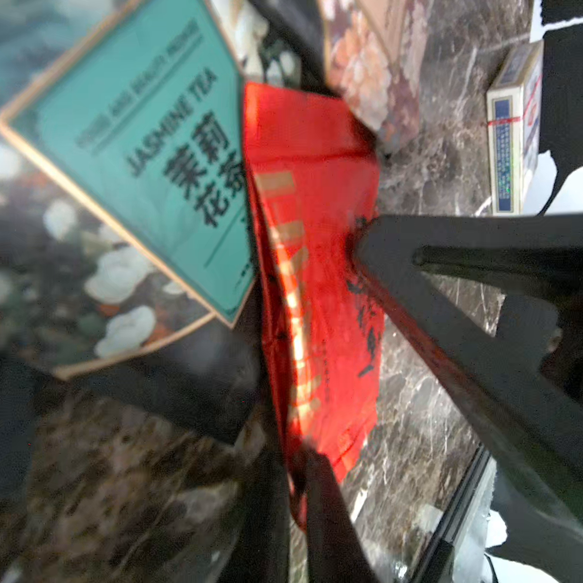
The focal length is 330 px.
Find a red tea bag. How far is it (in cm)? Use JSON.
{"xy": [337, 326], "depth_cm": 9.2}
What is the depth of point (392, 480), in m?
0.167
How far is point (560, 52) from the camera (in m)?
0.321
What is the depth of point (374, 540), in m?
0.161
